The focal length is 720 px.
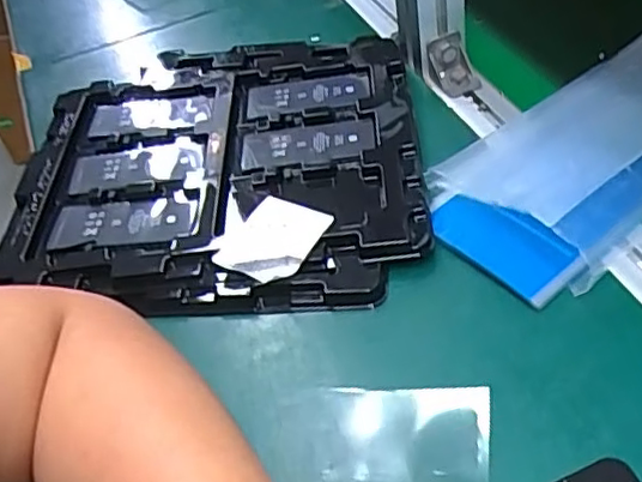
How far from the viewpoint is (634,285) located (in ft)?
1.295

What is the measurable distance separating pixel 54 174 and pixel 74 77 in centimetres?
15.1

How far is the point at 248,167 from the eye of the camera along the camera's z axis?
19.71 inches

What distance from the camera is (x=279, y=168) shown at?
1.597 feet

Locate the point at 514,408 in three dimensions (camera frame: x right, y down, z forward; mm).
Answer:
(97, 83, 355)

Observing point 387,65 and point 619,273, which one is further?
point 387,65

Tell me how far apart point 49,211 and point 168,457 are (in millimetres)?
262

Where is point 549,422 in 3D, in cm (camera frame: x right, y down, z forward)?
(11.2, 8.9, 34.8)

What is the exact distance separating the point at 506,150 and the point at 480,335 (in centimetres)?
13.9

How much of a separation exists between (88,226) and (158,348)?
0.171 meters

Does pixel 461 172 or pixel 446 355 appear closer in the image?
pixel 446 355

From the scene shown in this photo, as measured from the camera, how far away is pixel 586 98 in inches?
18.10

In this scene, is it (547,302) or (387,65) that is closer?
(547,302)

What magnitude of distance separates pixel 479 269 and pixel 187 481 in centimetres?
20.9

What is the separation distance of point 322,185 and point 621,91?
0.205 meters

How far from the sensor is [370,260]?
1.395ft

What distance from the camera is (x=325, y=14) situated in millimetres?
648

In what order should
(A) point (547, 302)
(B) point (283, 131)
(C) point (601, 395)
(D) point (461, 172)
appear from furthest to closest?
1. (B) point (283, 131)
2. (D) point (461, 172)
3. (A) point (547, 302)
4. (C) point (601, 395)

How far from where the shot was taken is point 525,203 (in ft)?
1.299

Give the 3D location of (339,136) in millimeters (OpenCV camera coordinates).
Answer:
(13, -73, 498)

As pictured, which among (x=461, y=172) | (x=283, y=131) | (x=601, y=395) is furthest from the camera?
(x=283, y=131)

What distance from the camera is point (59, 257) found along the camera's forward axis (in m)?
0.457

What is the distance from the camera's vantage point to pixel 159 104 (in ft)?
1.836
